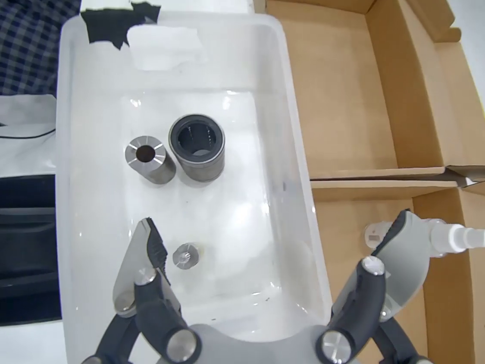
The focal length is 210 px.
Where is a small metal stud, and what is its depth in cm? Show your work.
Position in the image: (186, 255)
Opposite edges: (176, 265), (196, 248)
Size in pixels = √((196 − 176)² + (265 − 248)²) = 26 px
Real size ≈ 2.4 cm
Depth = focal length × real size / size in pixels = 210 × 2.4 / 26 = 19.4 cm
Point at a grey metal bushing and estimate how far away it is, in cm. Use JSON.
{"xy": [147, 158], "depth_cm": 20.7}
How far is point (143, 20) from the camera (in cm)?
17.1
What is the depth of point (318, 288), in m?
0.170
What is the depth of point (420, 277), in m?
0.082
